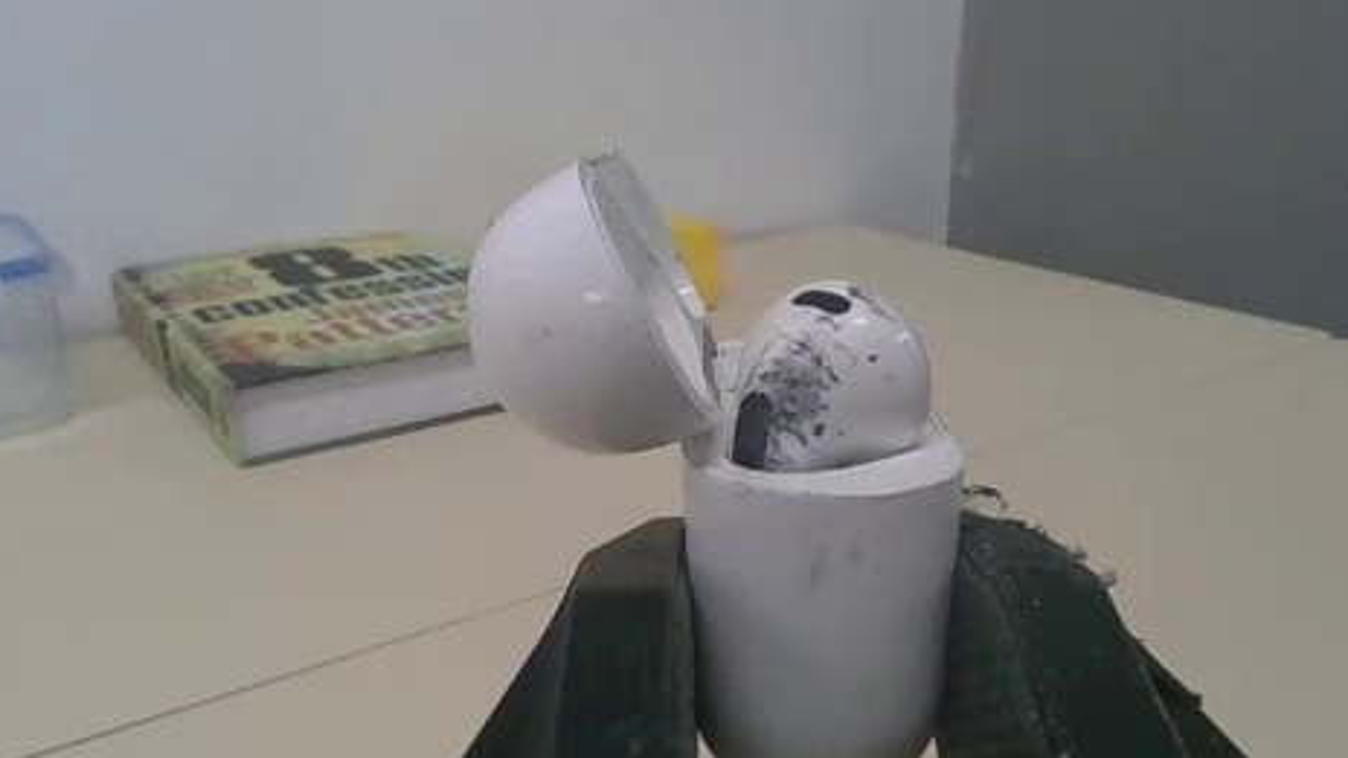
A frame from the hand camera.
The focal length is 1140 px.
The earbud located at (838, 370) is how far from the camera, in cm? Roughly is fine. about 8 cm
